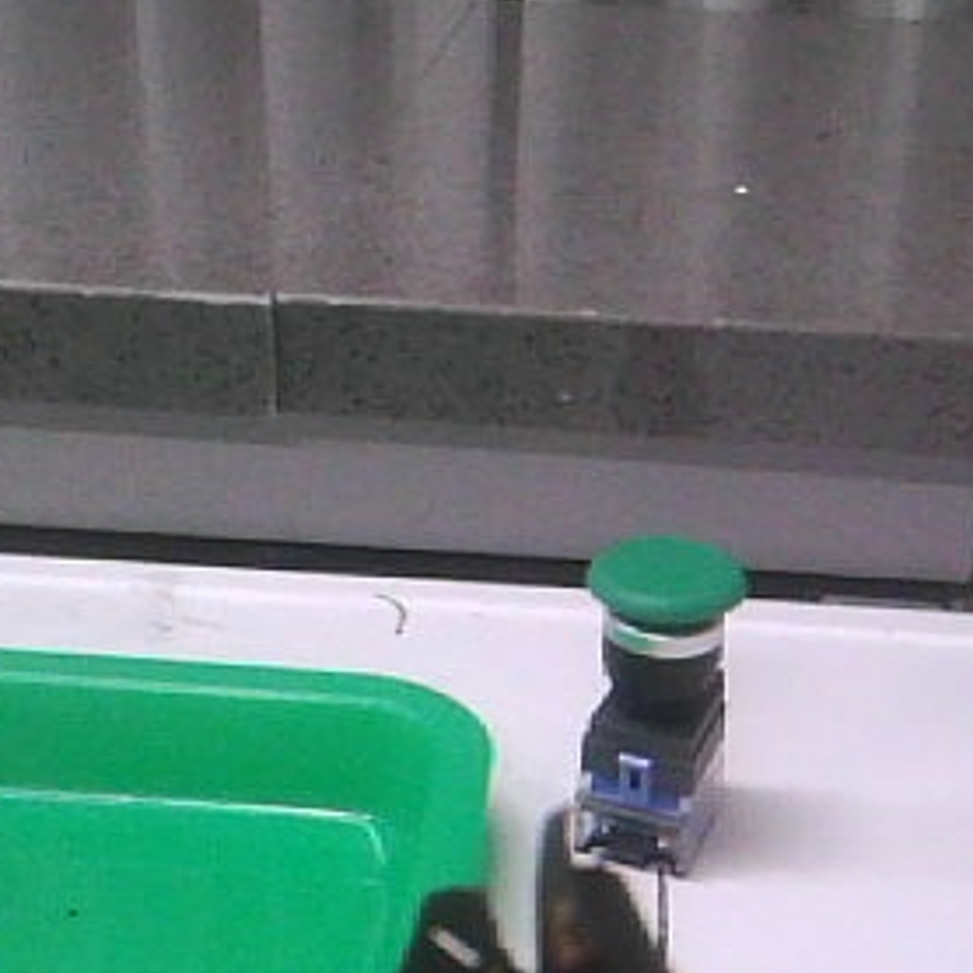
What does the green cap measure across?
About 3.7cm, judging by the image.
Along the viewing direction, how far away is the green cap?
It's roughly 40.5cm from the lens.
